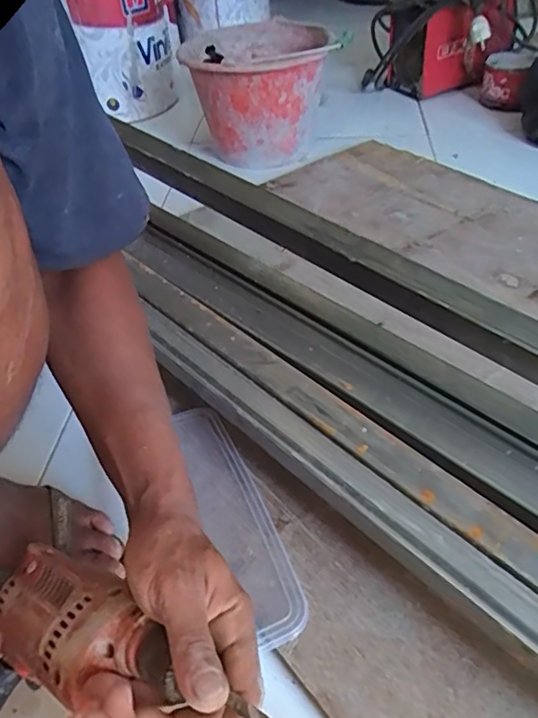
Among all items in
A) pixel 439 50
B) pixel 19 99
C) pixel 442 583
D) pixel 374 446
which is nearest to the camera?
pixel 19 99

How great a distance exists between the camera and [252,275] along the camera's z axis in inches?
27.39

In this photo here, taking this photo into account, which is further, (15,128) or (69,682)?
(69,682)

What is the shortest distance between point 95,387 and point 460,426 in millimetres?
326

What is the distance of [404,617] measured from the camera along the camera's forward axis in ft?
1.417

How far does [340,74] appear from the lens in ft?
4.676

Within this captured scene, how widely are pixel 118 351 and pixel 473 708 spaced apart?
0.357 metres

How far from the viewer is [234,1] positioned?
58.61 inches

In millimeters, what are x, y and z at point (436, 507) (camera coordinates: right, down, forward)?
(125, 111, 407)

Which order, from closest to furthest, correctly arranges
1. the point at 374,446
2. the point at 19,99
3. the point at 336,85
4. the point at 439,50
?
the point at 19,99
the point at 374,446
the point at 439,50
the point at 336,85

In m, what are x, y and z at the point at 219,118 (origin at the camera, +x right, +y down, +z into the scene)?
(-0.092, -0.443, 1.007)

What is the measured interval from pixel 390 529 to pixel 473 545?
0.058m

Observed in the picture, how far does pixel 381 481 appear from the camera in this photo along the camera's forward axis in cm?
42.9

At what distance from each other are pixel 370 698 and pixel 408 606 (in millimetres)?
75

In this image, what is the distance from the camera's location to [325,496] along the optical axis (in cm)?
44.1

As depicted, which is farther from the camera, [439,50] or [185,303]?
[439,50]

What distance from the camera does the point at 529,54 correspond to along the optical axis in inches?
47.25

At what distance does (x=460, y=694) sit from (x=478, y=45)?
1.224 meters

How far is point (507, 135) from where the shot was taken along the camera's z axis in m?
1.132

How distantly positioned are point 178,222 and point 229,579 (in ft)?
1.883

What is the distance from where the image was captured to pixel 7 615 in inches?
15.08

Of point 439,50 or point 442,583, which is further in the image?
point 439,50

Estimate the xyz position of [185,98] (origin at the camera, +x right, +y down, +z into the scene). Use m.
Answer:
(-0.252, -0.786, 1.643)
